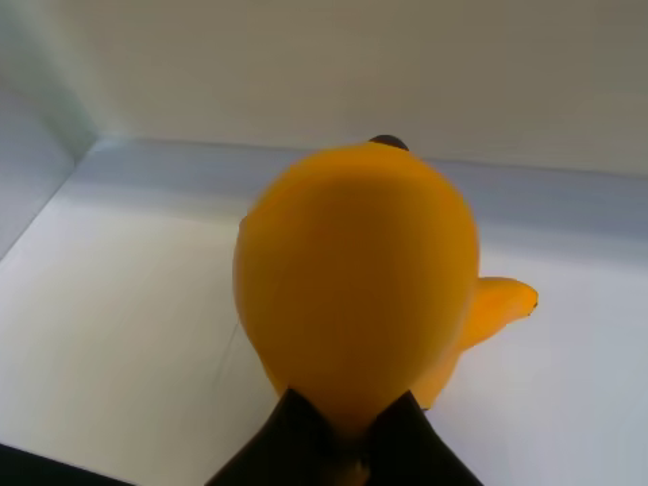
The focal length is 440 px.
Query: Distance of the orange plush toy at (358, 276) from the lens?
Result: Approx. 79 mm
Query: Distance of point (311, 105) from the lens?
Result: Approx. 249 mm
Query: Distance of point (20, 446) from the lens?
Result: Approx. 189 mm
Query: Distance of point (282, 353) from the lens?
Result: Approx. 82 mm
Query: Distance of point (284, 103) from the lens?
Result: Approx. 254 mm
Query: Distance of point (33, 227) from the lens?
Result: Approx. 274 mm
